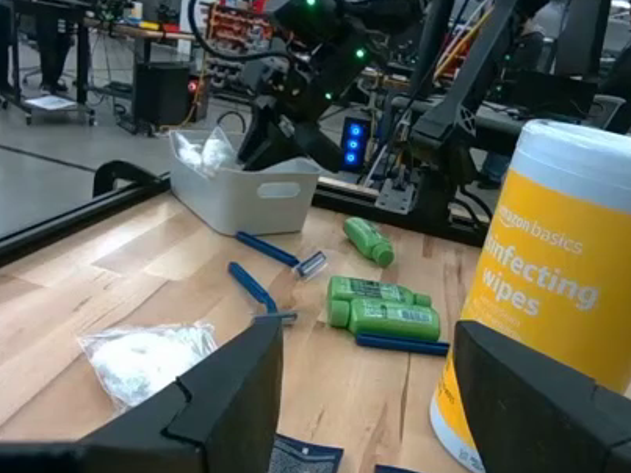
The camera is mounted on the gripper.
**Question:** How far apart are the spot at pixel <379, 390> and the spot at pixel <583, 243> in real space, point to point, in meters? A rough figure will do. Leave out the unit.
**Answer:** 0.17

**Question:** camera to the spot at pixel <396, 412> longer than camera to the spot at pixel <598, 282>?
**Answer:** yes

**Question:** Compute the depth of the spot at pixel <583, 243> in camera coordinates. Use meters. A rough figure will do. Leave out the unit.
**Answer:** 0.22

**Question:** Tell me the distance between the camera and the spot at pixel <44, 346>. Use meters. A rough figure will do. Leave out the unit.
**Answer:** 0.29

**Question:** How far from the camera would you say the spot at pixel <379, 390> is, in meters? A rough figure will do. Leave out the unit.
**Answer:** 0.33

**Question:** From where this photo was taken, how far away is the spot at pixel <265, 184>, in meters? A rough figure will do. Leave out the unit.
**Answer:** 0.52

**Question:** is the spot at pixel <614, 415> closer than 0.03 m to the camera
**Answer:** no

